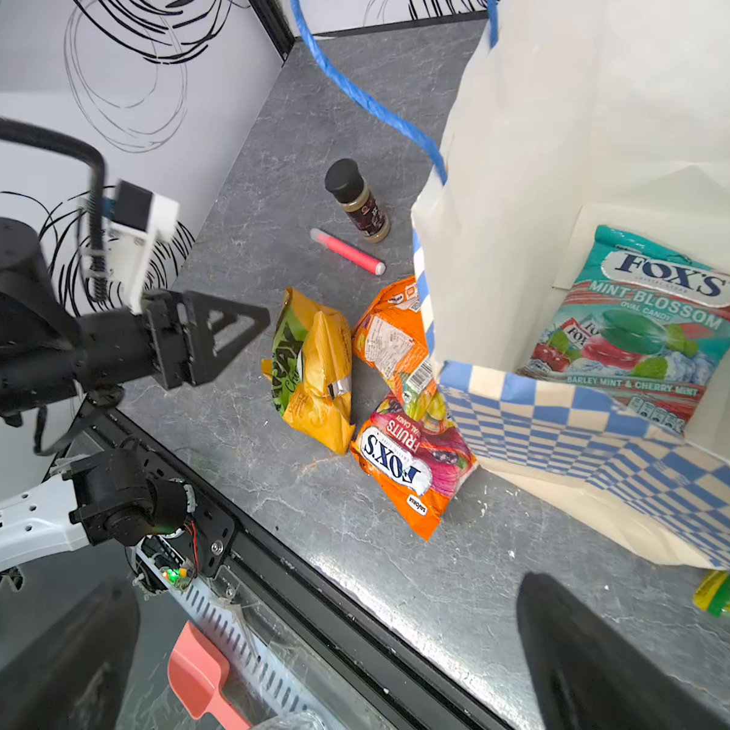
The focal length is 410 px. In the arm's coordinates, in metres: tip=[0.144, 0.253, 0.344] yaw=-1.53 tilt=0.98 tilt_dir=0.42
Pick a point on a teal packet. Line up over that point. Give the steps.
Teal packet: at (640, 317)
Spot straight below the gripper: (501, 561)
Gap right in the picture ~ 0.143 m
Gap up in the picture ~ 0.177 m
Picture right, in the arm's axes = (cos(yaw), sin(yaw)) = (cos(-1.53), sin(-1.53)) = (0.041, -0.999)
Picture up, in the arm's axes = (-sin(yaw), cos(yaw)) = (0.999, 0.041)
Move = gap right * picture right + gap up * picture up = 0.143 * (0.041, -0.999) + 0.177 * (0.999, 0.041) = (0.183, -0.136) m
New position = tip + move = (0.144, 0.253) + (0.183, -0.136) = (0.327, 0.117) m
Length of the move = sqrt(0.183**2 + (-0.136)**2) = 0.228 m
Lined up before moving (within 0.02 m)? 0.228 >= 0.02, so no
